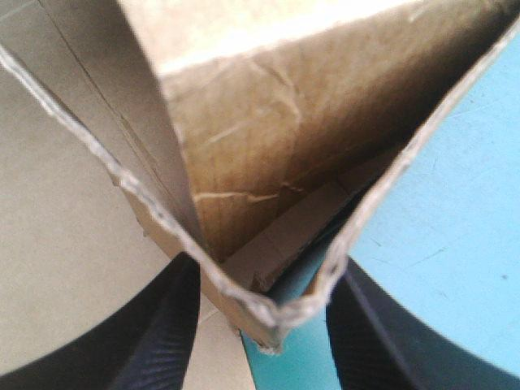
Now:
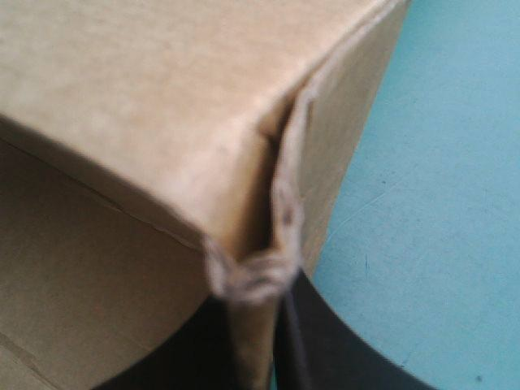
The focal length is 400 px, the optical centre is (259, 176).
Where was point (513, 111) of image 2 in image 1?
out of view
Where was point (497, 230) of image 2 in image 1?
out of view
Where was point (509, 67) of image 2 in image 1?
out of view
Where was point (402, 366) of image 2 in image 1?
[441, 252]
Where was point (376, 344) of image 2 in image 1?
[424, 228]
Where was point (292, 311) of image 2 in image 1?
on the gripper
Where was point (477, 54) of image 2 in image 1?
out of view
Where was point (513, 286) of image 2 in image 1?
out of view
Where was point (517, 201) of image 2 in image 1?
out of view
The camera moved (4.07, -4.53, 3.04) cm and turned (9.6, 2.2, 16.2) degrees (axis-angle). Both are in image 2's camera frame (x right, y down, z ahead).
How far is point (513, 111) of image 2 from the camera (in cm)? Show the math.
Same point in image 1: out of view, so can't triangulate
Depth by eye ≈ 27.4 cm
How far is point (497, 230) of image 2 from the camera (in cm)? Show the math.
Same point in image 1: out of view, so can't triangulate
Depth by eye ≈ 23.8 cm
